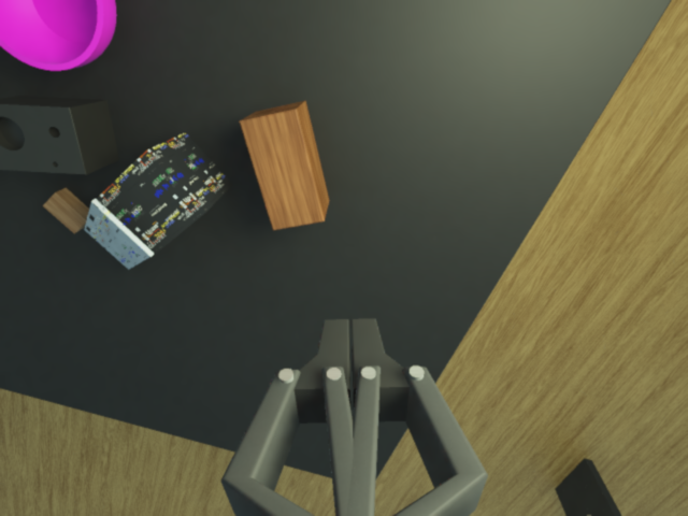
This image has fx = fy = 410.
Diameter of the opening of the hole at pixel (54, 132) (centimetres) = 1
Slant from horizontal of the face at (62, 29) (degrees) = 0
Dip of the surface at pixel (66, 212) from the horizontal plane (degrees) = 1
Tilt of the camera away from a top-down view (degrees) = 27
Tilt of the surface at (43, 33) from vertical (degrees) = 39
